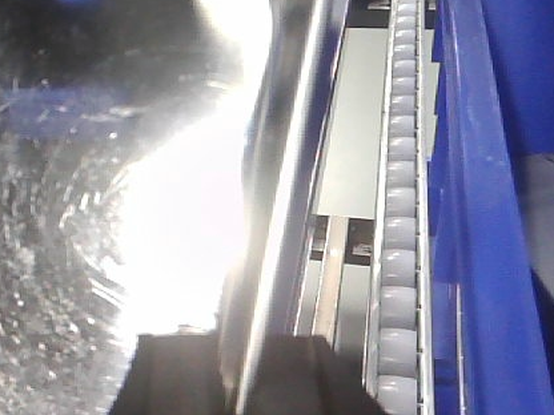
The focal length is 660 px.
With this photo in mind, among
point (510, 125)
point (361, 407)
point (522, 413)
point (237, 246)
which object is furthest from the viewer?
point (510, 125)

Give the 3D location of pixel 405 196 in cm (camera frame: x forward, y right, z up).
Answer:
(50.1, 9.5, 0.8)

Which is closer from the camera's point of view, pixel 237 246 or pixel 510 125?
pixel 237 246

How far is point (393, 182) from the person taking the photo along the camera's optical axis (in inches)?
20.54

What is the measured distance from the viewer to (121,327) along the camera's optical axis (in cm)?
22.5

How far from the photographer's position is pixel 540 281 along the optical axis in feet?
1.339

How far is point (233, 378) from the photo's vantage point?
10.5 centimetres

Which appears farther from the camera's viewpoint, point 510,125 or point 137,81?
point 510,125

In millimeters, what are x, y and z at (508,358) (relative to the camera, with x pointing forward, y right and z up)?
(191, 64, -42)

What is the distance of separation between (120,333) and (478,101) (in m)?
0.177

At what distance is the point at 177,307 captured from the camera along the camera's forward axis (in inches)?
9.03

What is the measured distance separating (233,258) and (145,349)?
0.422 feet

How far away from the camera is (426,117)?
571 mm

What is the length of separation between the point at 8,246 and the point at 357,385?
0.181 metres

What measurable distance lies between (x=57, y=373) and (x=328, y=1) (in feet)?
0.522

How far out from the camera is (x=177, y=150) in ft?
0.843

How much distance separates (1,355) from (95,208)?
63 millimetres

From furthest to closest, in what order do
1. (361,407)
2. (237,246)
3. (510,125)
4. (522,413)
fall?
1. (510,125)
2. (237,246)
3. (522,413)
4. (361,407)

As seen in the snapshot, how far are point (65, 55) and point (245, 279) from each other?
18.2 cm

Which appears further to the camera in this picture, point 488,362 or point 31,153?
point 31,153

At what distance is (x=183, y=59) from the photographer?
276mm

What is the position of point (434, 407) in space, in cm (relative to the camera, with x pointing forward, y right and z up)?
(35.7, 8.2, -10.6)

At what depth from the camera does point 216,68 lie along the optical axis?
270 millimetres
